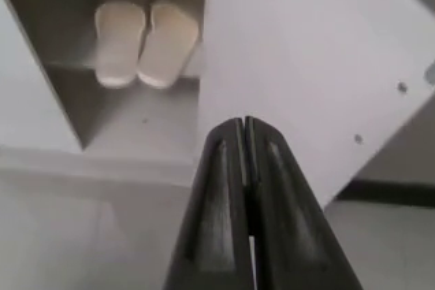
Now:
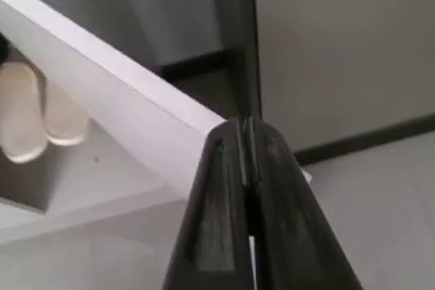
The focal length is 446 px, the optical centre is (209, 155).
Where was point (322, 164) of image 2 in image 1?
[332, 203]
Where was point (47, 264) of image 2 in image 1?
[53, 203]
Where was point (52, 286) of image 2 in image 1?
[50, 224]
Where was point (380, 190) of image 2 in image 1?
[368, 244]
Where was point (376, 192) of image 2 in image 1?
[365, 243]
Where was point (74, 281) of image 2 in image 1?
[72, 227]
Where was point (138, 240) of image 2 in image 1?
[145, 211]
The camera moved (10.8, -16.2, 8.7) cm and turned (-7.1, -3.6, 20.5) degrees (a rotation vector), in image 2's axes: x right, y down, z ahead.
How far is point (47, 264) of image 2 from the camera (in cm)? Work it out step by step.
Same point in image 1: (53, 203)
Lens distortion: small
Without the rotation = (53, 203) rotated by (7.1, 3.6, -20.5) degrees = (101, 193)
Shift in y = 193 - 264 = -71 px
Pixels from centre = 193 - 155 = 38 px
Depth = (focal length * move down - pixels from centre * move ahead) / shift = (446 * (-16.2) - 38 * 8.7) / (-71) = (-7225.2 - 330.6) / (-71) = -7555.8 / (-71) = 106.4 cm
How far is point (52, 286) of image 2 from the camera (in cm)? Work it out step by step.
Same point in image 1: (50, 224)
Lens distortion: small
Without the rotation = (50, 224) rotated by (7.1, 3.6, -20.5) degrees = (106, 213)
Shift in y = 213 - 286 = -73 px
Pixels from centre = 213 - 155 = 58 px
Depth = (focal length * move down - pixels from centre * move ahead) / shift = (446 * (-16.2) - 58 * 8.7) / (-73) = (-7225.2 - 504.6) / (-73) = -7729.8 / (-73) = 105.9 cm
